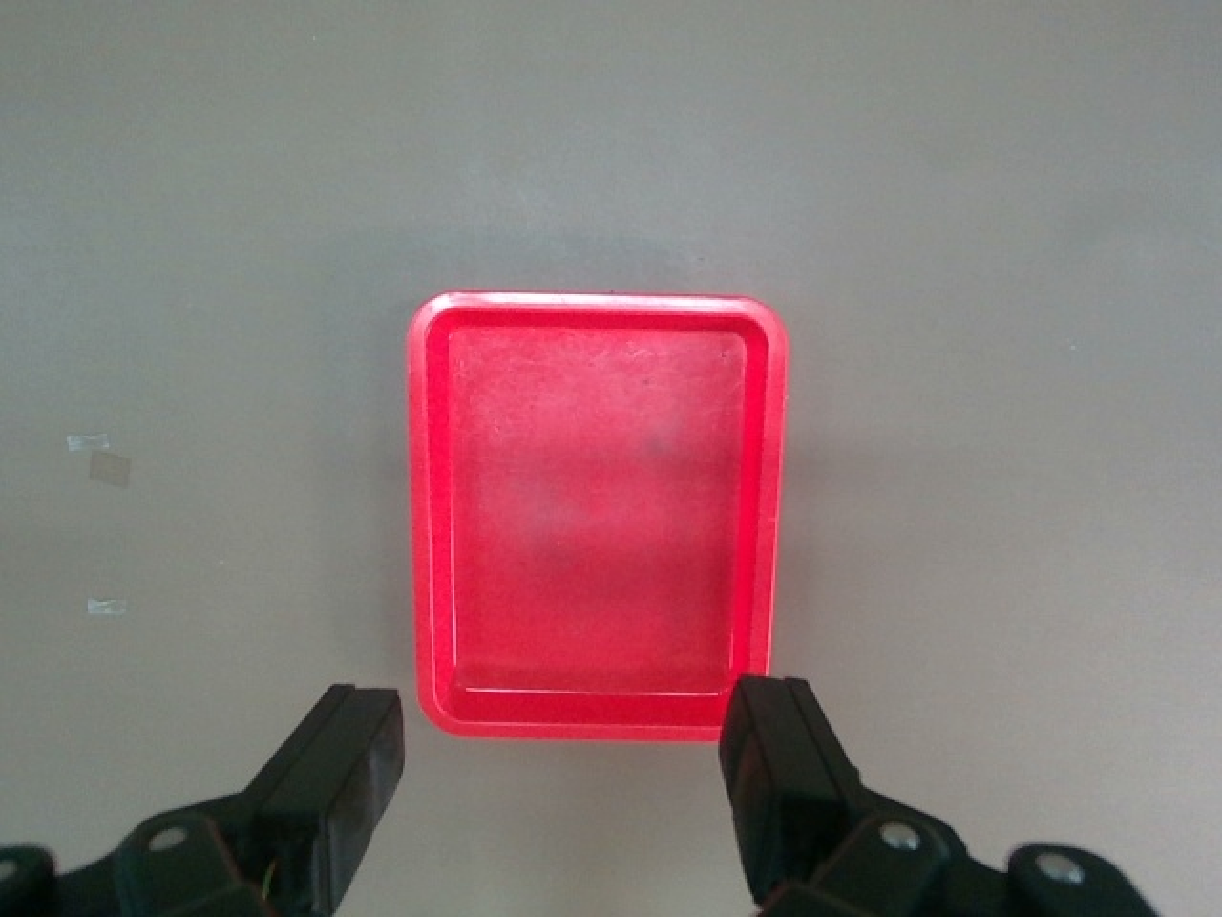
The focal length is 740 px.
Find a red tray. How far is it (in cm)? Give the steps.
Location: (596, 434)
Edge pixels: (590, 736), (597, 295)
Size in pixels = √((597 - 590)² + (736 - 295)²) = 441 px
Actual size ≈ 32.9 cm
Distance from the camera = focal length × actual size / size in pixels = 740 × 32.9 / 441 = 55.2 cm
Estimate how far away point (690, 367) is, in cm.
54.2
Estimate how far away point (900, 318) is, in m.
0.54
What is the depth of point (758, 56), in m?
0.51
